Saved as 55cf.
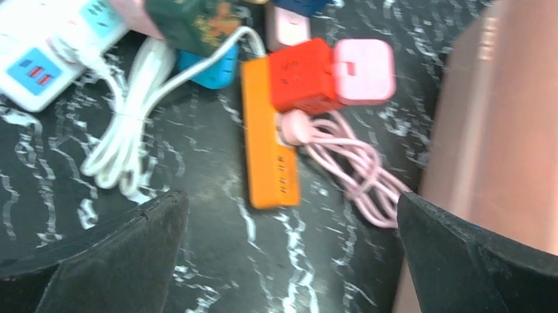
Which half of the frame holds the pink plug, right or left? right
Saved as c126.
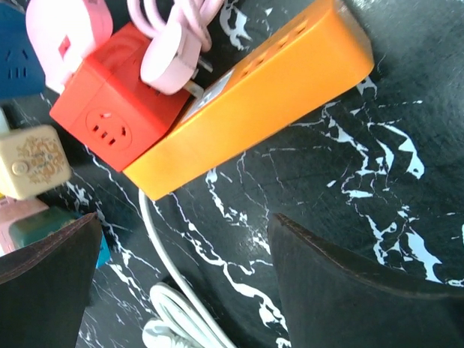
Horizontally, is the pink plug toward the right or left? left
